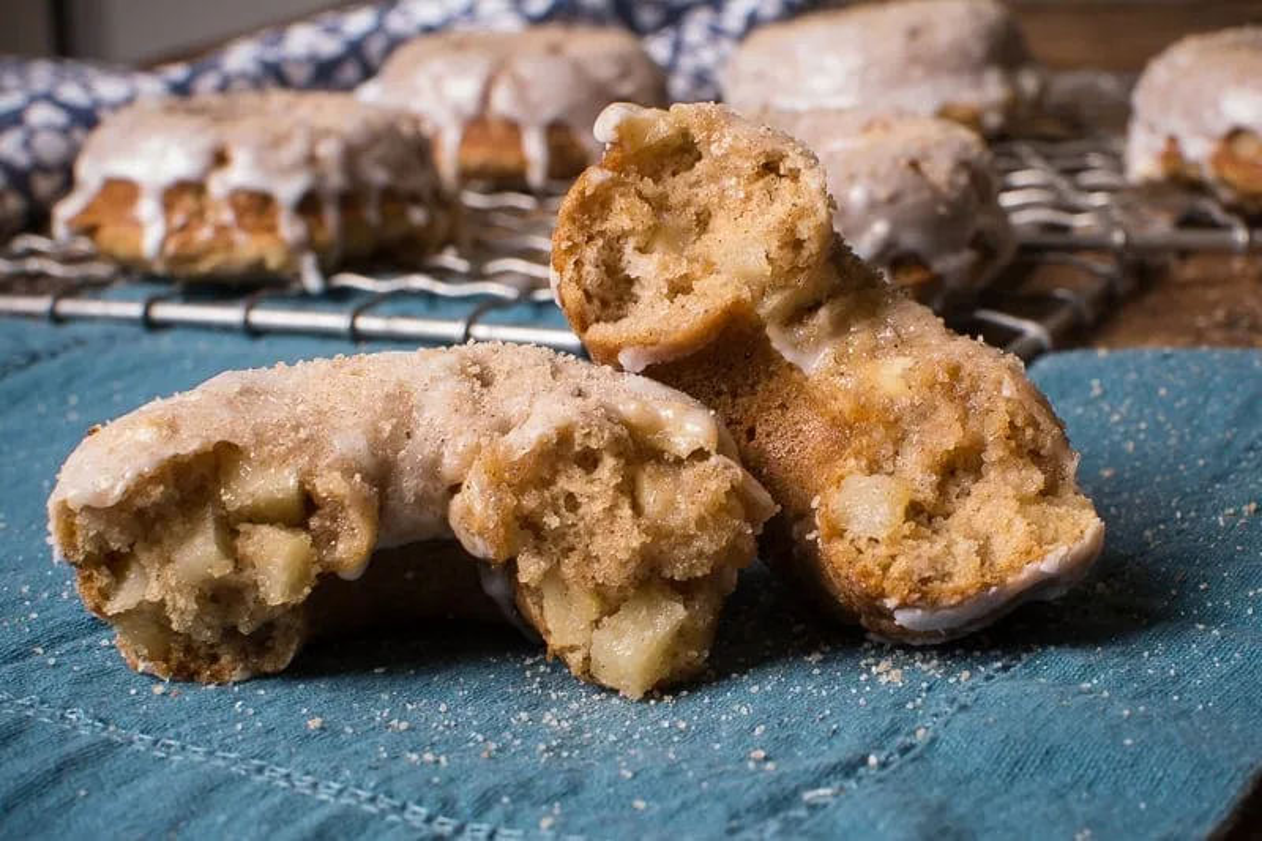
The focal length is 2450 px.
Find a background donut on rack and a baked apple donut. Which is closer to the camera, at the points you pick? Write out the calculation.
Background donut on rack: at (256, 186), depth ≈ 49.3 cm
Baked apple donut: at (403, 483), depth ≈ 30.1 cm
Comparison: 30.1 < 49.3
Closer to the camera: baked apple donut
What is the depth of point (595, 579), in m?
0.298
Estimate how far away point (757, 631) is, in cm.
31.4
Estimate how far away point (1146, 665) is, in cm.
29.6
